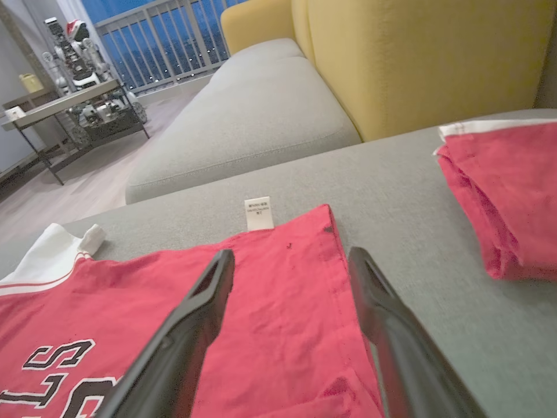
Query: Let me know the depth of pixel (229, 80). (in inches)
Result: 48.3
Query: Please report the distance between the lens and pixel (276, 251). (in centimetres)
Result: 25.7
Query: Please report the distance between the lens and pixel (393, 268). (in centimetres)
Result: 21.3
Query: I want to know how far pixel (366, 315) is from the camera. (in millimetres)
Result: 80
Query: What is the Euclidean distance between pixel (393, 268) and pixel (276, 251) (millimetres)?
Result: 100
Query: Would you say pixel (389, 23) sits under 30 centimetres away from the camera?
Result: no
